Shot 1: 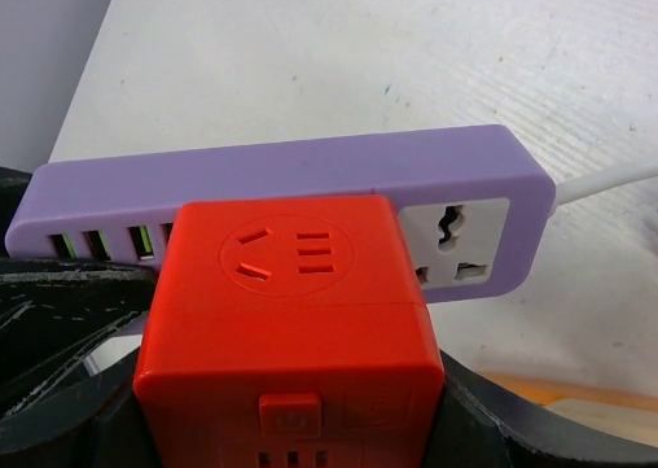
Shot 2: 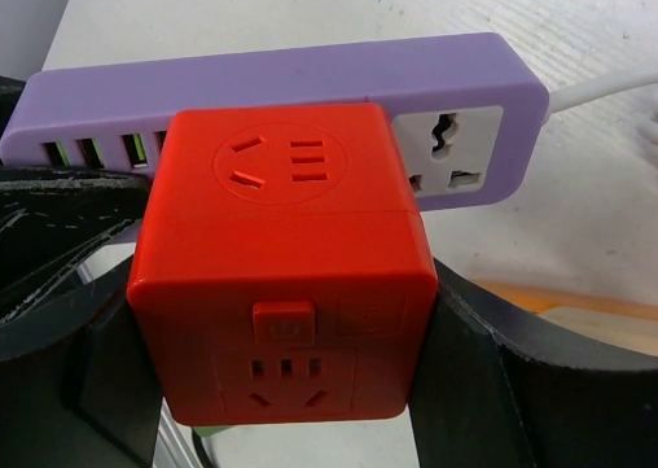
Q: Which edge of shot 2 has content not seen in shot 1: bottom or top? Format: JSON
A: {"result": "bottom"}
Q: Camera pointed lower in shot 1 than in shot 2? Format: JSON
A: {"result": "no"}
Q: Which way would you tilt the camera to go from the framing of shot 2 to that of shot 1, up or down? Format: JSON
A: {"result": "up"}
